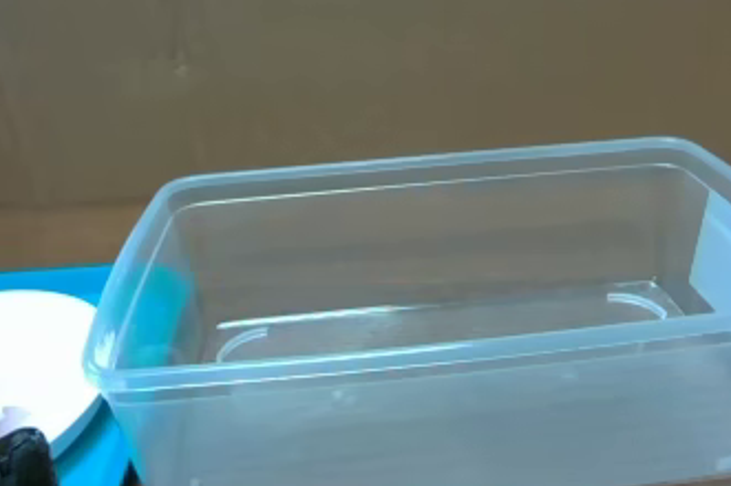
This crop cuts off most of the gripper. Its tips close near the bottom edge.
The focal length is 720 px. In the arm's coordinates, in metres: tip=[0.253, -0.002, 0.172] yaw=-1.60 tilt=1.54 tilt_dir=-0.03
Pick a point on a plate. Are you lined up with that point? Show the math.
Plate: at (1, 350)
Going straight down, the gripper lands: below the picture
Gap right in the picture ~ -0.240 m
Gap up in the picture ~ 0.265 m
Picture right, in the arm's axes = (cos(yaw), sin(yaw)) = (cos(-1.60), sin(-1.60)) = (-0.029, -1.000)
Picture up, in the arm's axes = (-sin(yaw), cos(yaw)) = (1.000, -0.029)
Move = gap right * picture right + gap up * picture up = -0.240 * (-0.029, -1.000) + 0.265 * (1.000, -0.029) = (0.272, 0.232) m
Target = tip + move = (0.253, -0.002) + (0.272, 0.232) = (0.525, 0.230) m
Distance to move = sqrt(0.272**2 + 0.232**2) = 0.358 m
Lined up (within 0.02 m)? 0.358 >= 0.02, so no
